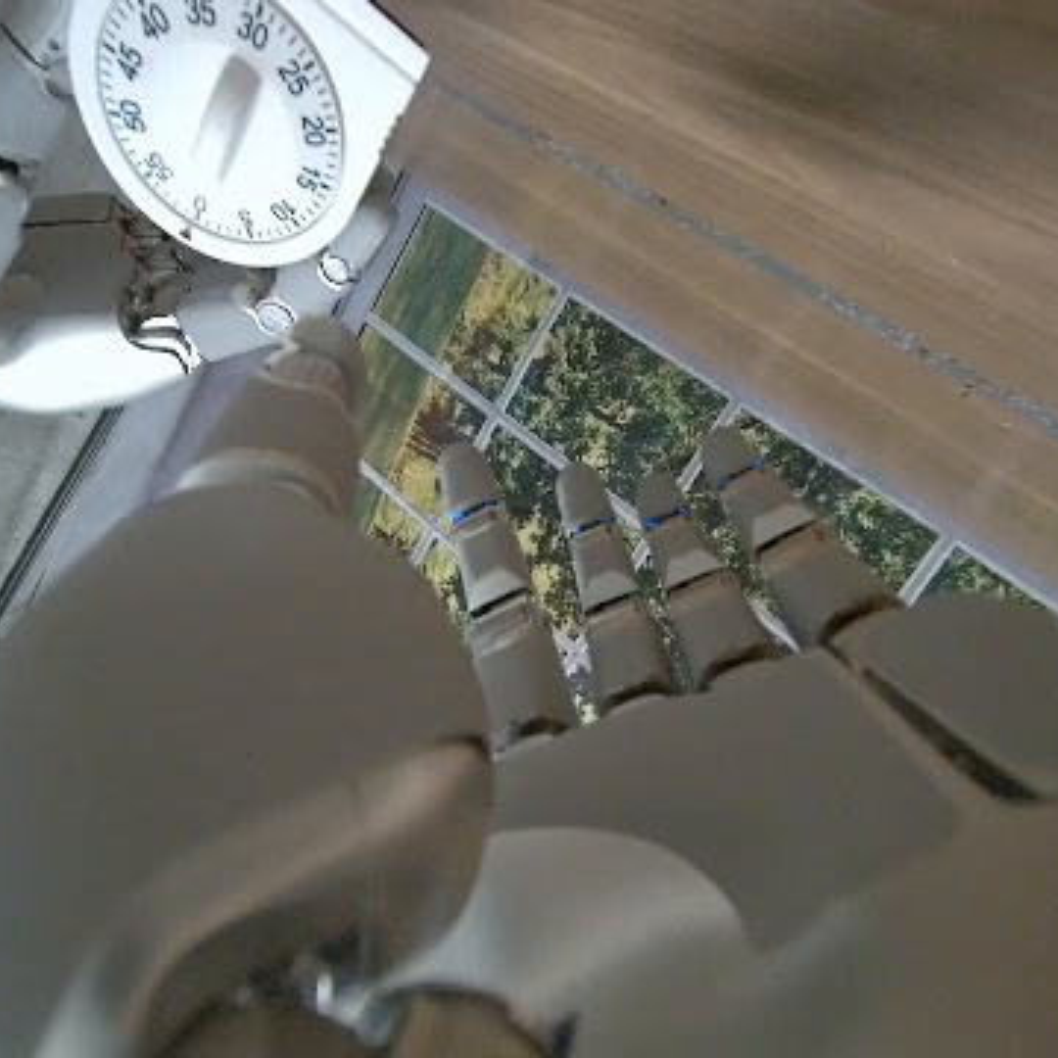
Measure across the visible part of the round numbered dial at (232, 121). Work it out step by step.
Physical size ≈ 6.3 cm
Edges: (110, 121), (339, 121)
Size in pixels = 339 - 110 = 229 px
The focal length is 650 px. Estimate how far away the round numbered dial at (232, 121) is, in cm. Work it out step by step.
Depth = focal length · physical size / size in pixels = 650 · 6.3 / 229 = 17.9 cm
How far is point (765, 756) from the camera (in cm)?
6.2
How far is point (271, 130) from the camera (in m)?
0.189
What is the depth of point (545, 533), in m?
0.644
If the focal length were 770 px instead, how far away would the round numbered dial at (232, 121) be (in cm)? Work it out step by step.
Depth = focal length · physical size / size in pixels = 770 · 6.3 / 229 = 21.2 cm
